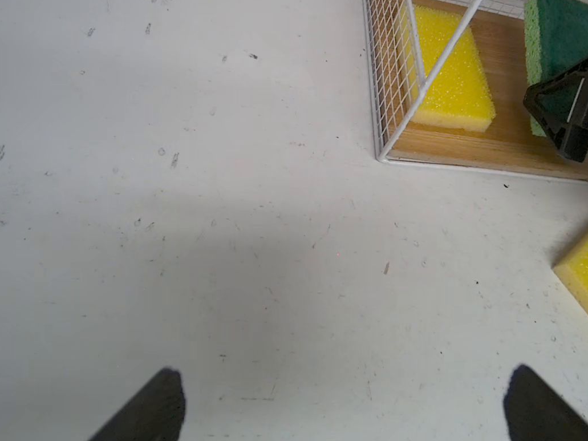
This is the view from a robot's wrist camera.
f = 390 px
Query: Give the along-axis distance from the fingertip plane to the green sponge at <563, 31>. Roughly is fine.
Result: Around 10 in
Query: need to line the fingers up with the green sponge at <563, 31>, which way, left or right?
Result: Right
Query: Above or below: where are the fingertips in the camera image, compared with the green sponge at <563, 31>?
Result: Below
